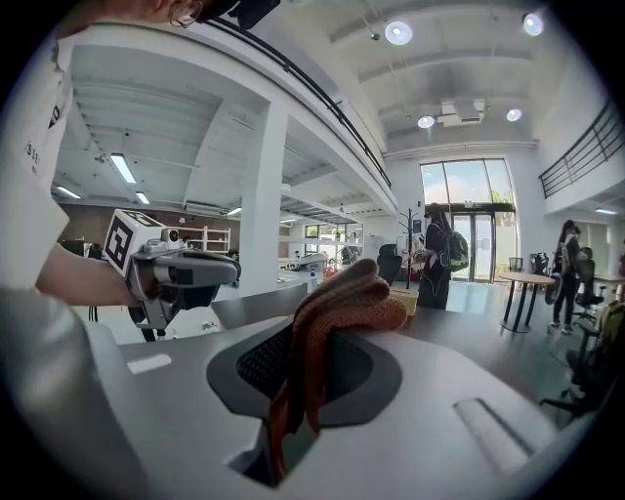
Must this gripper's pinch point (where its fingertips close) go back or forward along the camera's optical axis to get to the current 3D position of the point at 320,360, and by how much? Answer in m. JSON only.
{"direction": "back", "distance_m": 0.025}

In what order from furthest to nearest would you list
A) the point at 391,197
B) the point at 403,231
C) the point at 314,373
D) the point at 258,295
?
the point at 403,231, the point at 391,197, the point at 258,295, the point at 314,373

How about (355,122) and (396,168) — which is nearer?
(355,122)

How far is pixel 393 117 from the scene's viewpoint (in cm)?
380.8

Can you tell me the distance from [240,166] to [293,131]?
163.0 cm

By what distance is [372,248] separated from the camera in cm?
538.8

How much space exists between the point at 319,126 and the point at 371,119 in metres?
3.93

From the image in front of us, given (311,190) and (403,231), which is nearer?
(311,190)

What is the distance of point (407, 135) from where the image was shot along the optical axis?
4240 millimetres

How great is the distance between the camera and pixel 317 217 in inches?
96.53

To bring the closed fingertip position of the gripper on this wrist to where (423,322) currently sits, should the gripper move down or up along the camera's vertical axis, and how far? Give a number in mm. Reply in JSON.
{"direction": "down", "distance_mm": 299}

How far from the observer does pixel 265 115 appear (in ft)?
3.42

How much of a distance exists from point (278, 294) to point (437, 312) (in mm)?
939

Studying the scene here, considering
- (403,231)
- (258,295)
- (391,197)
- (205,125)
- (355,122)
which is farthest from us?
(403,231)

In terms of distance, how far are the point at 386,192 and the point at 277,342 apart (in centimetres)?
456.6

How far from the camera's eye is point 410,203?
4689 millimetres

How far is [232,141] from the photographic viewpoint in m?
1.79

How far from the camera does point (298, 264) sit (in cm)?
202.6

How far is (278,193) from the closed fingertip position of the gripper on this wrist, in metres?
1.19

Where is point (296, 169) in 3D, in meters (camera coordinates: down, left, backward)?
(-1.575, 0.304, -2.877)

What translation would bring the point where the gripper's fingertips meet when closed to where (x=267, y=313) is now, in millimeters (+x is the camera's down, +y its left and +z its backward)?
(272, 198, -531)

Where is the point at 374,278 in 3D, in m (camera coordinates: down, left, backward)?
(0.021, -0.039, -0.084)

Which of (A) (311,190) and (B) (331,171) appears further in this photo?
(A) (311,190)

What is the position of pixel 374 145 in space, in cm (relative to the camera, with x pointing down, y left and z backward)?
(-337.9, -217.4, -426.0)

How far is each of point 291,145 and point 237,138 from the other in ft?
2.73

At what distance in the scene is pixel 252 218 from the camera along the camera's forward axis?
3.394ft

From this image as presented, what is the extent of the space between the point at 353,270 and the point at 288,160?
116.80 inches
